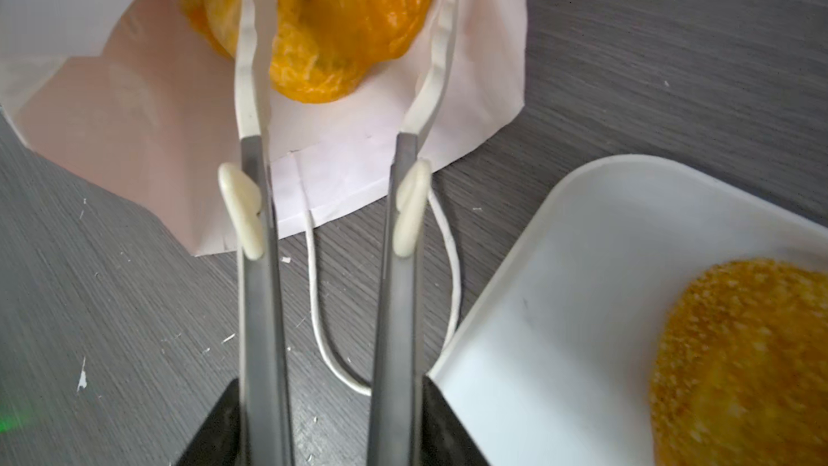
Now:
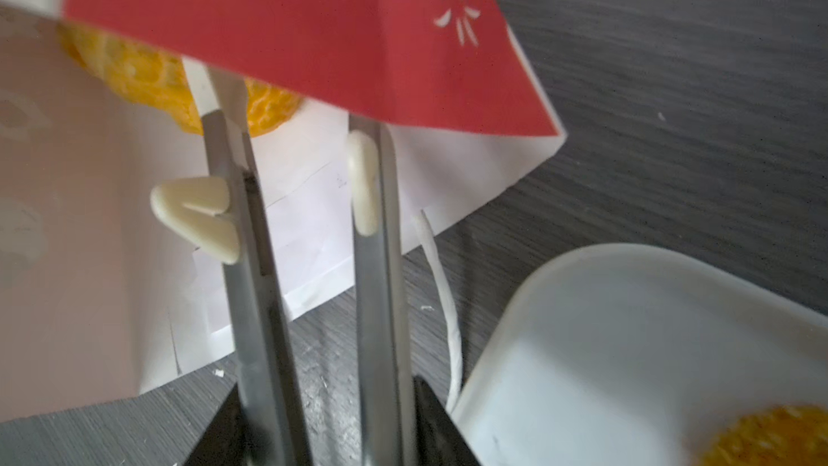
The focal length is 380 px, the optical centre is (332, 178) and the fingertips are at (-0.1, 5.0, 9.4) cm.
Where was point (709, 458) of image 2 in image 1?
[687, 300]
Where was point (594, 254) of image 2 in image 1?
[609, 162]
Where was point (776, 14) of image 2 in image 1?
[751, 25]
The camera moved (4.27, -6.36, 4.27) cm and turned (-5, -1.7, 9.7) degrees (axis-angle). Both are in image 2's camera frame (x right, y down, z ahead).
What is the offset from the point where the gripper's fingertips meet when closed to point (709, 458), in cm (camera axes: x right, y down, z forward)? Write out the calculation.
Match in image 1: (687, 300)
Lens distortion: small
With the camera's turn undone = (687, 300) rotated by (5, 1.7, -9.7) degrees = (715, 205)
Parallax in y = 205 − 458 = -253 px
Pixels from centre = 205 − 178 = 27 px
Depth = (focal length × move down − pixels from centre × move ahead) ÷ parallax = (380 × (-6.36) − 27 × 4.27) ÷ (-253) = (-2416.8 − 115.29) ÷ (-253) = -2532.09 ÷ (-253) = 10.0 cm
Right of the camera ≈ 10.0 cm
Down from the camera ≈ 6.9 cm
Offset = (right, down, depth) − fingertips = (10.0, 6.9, 10.0) − (-0.1, 5.0, 9.4) = (10.1, 1.9, 0.6) cm
Would closing now pinch that exact spot? no
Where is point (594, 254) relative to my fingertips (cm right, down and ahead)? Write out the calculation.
Match in image 1: (609, 162)
Lens distortion: small
With the camera's turn undone = (609, 162) rotated by (5, 1.7, -9.7) degrees = (621, 79)
Parallax in y = 79 − 254 = -175 px
Pixels from centre = 79 − 178 = -99 px
Depth = (focal length × move down − pixels from centre × move ahead) ÷ parallax = (380 × (-6.36) − (-99) × 4.27) ÷ (-175) = (-2416.8 − (-422.73)) ÷ (-175) = -1994.07 ÷ (-175) = 11.4 cm
Right of the camera ≈ 7.9 cm
Down from the camera ≈ 2.1 cm
Offset = (right, down, depth) − fingertips = (7.9, 2.1, 11.4) − (-0.1, 5.0, 9.4) = (8.0, -2.9, 2.0) cm
Would closing now pinch that exact spot? no
